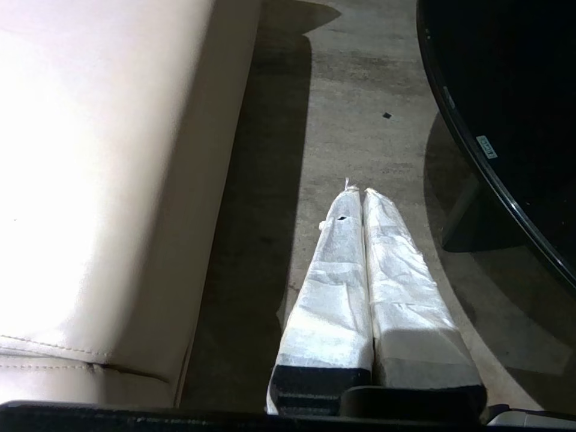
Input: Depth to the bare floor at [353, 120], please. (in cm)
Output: approximately 92.8cm
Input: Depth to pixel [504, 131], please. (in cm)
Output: approximately 35.7cm
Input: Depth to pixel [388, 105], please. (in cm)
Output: approximately 95.3cm
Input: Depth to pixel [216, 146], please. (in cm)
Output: approximately 54.1cm
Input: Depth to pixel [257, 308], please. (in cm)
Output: approximately 71.9cm
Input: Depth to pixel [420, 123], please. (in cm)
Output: approximately 92.8cm
